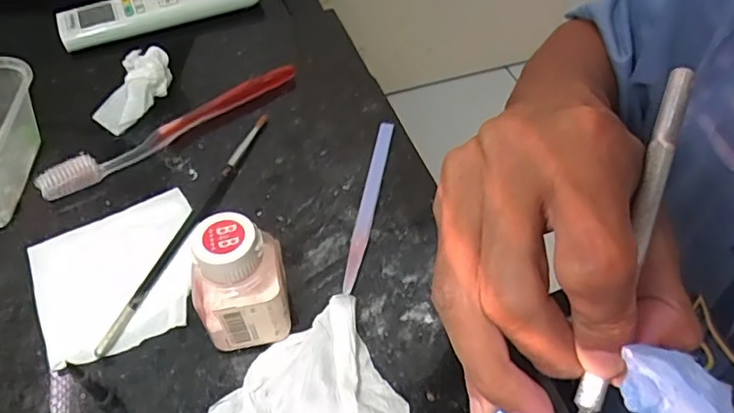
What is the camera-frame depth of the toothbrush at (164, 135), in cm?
40.3
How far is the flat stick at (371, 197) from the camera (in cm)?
35.8
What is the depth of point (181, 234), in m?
0.344
